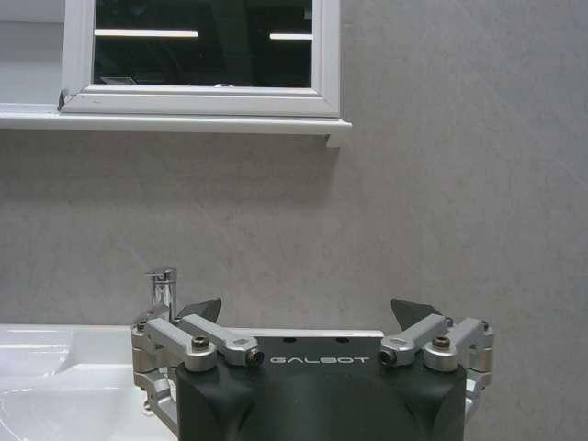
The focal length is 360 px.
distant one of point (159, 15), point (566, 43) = Point (566, 43).
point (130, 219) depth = 27.9 inches.
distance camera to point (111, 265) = 27.7 inches.
